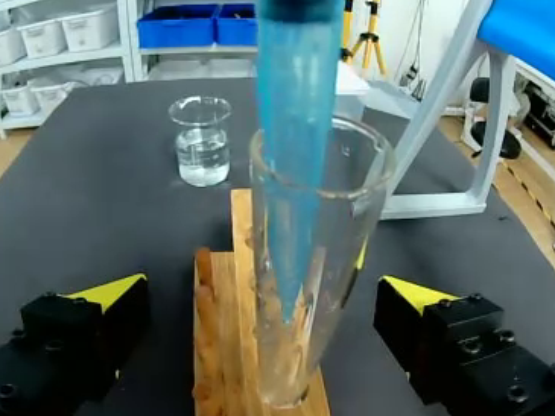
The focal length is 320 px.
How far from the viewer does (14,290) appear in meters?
0.219

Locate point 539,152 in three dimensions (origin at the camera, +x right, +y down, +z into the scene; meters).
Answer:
(2.263, -0.384, 2.055)

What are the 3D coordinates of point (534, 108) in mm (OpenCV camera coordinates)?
(2505, -852, 2249)

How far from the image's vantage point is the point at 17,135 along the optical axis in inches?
67.47

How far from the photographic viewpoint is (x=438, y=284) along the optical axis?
26.9cm

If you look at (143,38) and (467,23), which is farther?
(143,38)

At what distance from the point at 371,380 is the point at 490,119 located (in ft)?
0.880

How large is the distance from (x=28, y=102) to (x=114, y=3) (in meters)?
0.904

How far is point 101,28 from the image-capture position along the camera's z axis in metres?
1.382

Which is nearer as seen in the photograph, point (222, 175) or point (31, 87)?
point (222, 175)

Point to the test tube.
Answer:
(348, 254)

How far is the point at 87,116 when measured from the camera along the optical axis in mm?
457

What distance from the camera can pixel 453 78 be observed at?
223mm

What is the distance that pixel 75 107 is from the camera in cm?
48.1

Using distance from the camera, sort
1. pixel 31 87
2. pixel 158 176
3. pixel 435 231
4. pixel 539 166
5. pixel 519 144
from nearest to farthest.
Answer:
pixel 435 231 → pixel 158 176 → pixel 519 144 → pixel 31 87 → pixel 539 166

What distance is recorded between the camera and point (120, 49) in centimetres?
147.1

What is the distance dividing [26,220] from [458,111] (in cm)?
288.9

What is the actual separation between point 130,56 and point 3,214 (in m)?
1.577
